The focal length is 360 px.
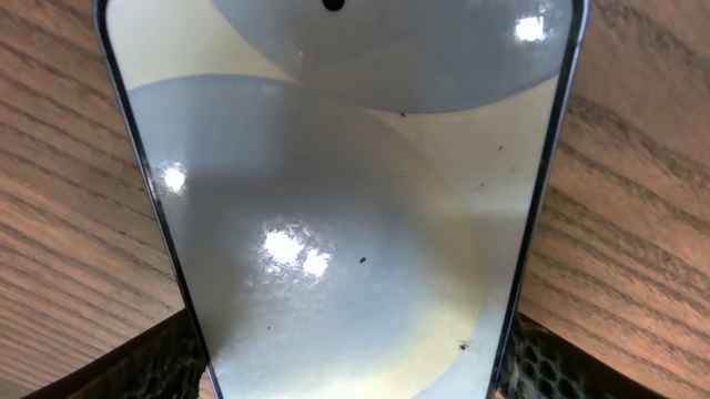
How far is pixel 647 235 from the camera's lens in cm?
8.3

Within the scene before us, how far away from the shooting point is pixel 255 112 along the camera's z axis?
0.202 ft

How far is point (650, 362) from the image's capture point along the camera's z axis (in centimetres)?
10.3

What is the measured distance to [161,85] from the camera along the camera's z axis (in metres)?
0.060

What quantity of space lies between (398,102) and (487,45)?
0.016m

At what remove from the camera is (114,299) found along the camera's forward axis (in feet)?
0.309

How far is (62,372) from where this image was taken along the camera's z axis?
10.8 cm

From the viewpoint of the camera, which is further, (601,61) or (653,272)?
(653,272)

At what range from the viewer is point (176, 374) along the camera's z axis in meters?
0.082

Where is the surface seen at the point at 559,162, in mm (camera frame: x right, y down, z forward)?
(43, -8, 75)

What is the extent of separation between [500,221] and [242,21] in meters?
0.057

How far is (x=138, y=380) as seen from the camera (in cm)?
6.7

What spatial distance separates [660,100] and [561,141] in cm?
1.9

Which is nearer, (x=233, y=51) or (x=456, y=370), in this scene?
(x=233, y=51)

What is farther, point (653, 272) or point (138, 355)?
point (653, 272)

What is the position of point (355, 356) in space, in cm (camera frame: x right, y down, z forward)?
(0.0, 3.9, 9.0)

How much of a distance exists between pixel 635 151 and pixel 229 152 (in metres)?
0.081

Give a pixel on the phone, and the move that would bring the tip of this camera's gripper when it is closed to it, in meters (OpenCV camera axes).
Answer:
[332, 222], offset (-0.004, -0.029, -0.024)
